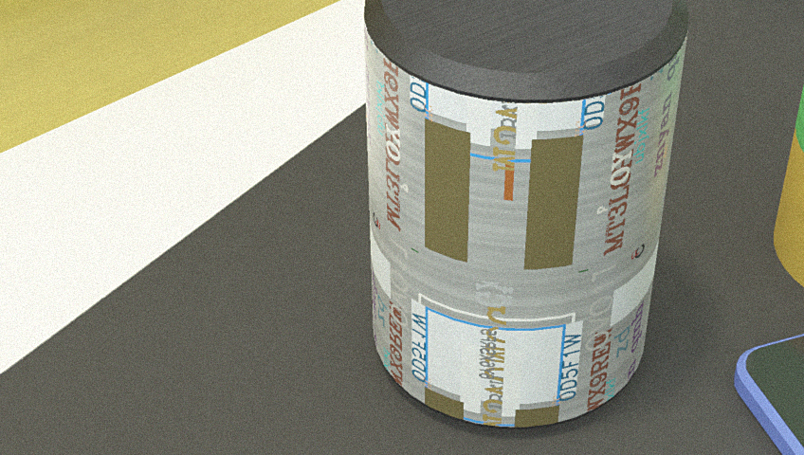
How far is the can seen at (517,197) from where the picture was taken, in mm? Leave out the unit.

313

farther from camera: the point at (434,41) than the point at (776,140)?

No.

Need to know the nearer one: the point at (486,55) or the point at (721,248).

point at (486,55)

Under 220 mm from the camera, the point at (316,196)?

No.

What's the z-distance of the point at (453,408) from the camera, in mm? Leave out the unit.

362

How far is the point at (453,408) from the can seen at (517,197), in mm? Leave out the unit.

73

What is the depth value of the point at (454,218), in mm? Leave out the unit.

322

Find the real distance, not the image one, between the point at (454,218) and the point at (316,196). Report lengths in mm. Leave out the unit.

126

